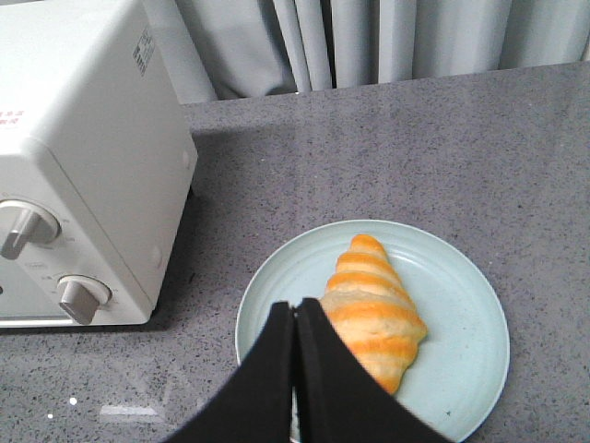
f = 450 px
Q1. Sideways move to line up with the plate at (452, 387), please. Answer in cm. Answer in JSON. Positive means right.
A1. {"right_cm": 11.0}

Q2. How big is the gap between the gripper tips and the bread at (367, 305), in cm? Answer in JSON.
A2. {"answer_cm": 21.0}

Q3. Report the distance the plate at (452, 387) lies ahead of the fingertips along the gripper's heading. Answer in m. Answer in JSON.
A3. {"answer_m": 0.157}

